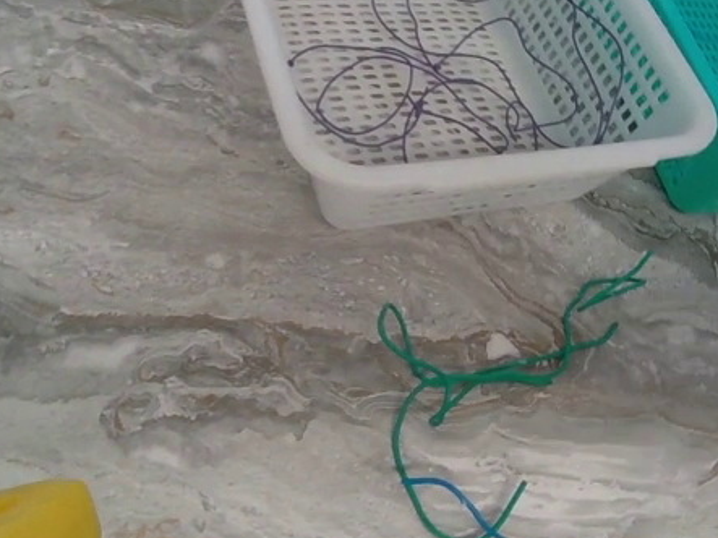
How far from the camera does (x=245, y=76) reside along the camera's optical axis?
1.503 ft

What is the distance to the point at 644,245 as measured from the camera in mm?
448

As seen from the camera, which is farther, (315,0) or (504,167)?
(315,0)

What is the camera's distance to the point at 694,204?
454 mm

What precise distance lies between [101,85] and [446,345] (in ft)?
0.929

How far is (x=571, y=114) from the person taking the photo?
46.1 centimetres

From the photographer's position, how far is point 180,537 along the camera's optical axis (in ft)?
1.006

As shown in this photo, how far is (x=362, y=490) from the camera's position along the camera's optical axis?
331mm

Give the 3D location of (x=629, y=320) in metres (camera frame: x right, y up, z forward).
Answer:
(0.181, -0.034, 0.413)

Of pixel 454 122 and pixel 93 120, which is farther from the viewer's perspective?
pixel 454 122

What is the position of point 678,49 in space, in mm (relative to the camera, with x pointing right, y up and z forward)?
(204, 140, 392)

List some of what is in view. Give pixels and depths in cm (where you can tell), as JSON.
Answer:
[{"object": "marbled grey desk", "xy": [73, 295], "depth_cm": 35.7}, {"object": "white perforated plastic basket", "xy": [365, 187], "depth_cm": 29.8}, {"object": "thin green wire", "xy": [487, 376]}]

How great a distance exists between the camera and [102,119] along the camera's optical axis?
419 millimetres

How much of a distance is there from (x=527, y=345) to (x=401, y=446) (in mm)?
105

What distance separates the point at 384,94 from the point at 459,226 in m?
0.116

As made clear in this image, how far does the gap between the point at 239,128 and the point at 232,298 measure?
127 mm

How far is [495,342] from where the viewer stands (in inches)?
15.27

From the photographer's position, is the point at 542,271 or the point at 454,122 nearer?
the point at 542,271
